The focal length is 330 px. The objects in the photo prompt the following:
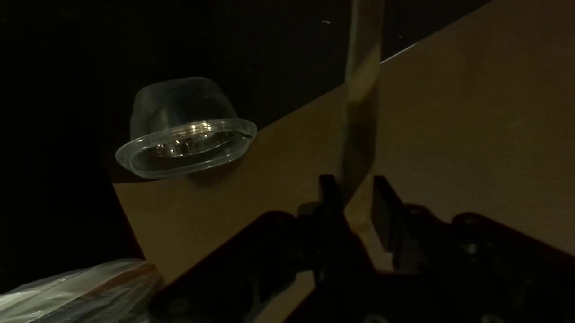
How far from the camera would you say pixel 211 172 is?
769 mm

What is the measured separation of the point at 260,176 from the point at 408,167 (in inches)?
11.95

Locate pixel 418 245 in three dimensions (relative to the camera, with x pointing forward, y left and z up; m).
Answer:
(0.100, -0.040, -0.025)

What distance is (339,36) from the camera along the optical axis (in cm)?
43.5

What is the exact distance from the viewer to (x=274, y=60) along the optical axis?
44.2 cm

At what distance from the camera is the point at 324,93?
2.000 feet

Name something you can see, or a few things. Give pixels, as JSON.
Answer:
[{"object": "wooden spoon", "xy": [363, 81]}]

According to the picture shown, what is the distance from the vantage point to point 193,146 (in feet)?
1.550

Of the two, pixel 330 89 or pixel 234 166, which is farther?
pixel 234 166

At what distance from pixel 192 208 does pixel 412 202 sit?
51.8 cm

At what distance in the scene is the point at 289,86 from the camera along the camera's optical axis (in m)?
0.537

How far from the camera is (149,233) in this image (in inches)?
35.04

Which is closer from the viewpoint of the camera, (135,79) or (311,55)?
(135,79)

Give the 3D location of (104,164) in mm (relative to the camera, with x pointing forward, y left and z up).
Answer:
(614, 344, -4)

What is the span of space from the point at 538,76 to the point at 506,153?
0.109 meters

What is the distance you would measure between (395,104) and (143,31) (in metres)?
0.388

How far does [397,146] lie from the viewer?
0.542m
